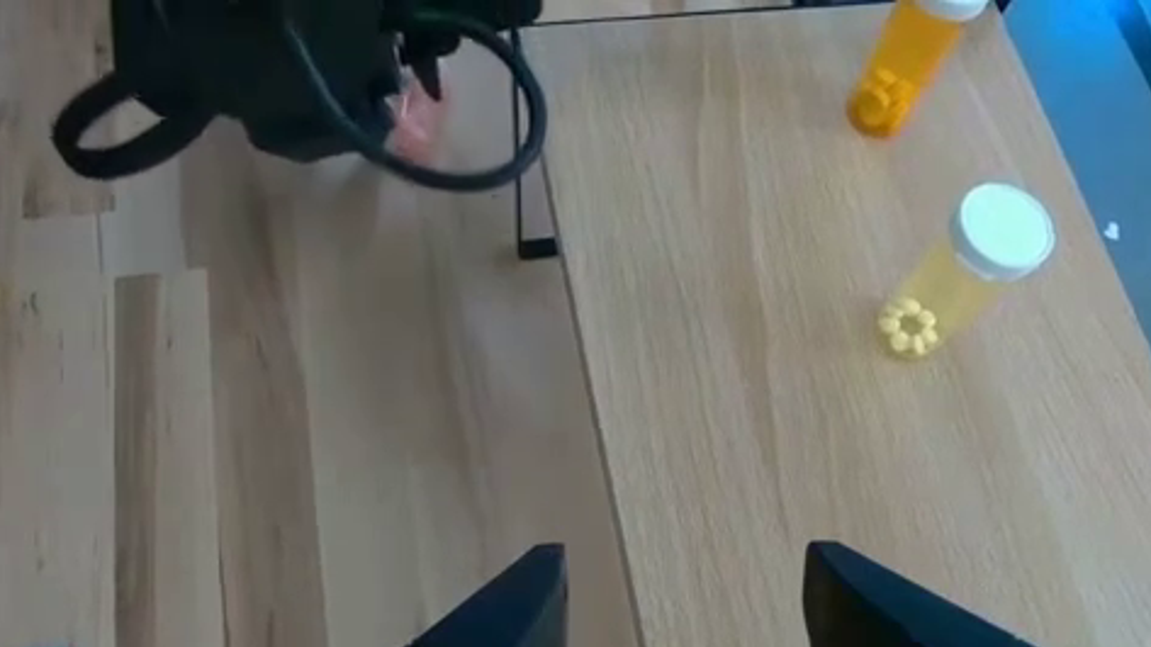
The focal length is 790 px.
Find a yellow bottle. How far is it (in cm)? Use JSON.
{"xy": [1001, 242], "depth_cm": 20.6}
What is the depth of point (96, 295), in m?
0.391
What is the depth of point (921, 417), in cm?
25.7
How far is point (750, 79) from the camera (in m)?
0.295
